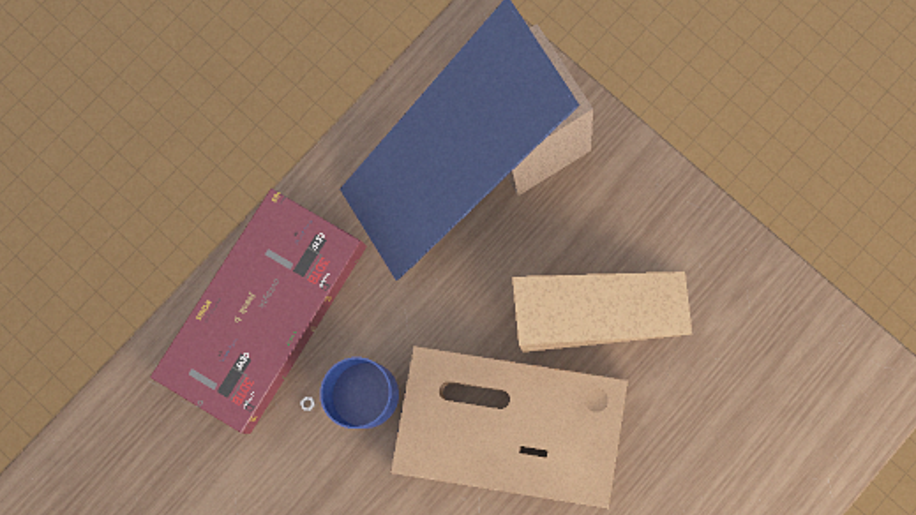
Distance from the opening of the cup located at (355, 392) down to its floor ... 0.039 m
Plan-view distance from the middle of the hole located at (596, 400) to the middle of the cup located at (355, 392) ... 0.177 m
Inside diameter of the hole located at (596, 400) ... 0.017 m
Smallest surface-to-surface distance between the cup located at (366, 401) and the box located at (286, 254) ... 0.035 m
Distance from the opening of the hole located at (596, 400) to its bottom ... 0.004 m
